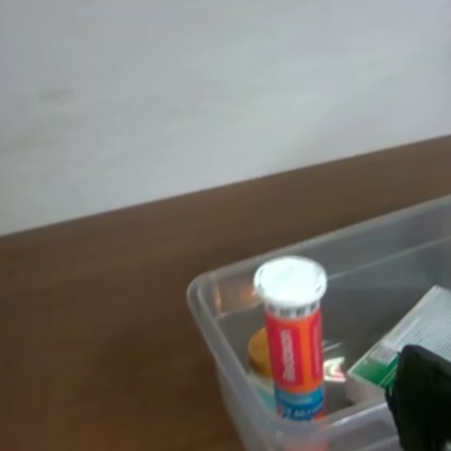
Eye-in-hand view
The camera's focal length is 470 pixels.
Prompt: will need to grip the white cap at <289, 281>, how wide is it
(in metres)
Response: 0.034 m or so.

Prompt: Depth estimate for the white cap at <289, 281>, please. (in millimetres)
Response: Estimated at 230 mm.

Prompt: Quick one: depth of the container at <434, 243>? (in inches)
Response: It's 13.7 in away.

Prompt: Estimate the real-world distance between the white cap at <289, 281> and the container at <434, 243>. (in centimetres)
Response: That's roughly 18.3 cm.

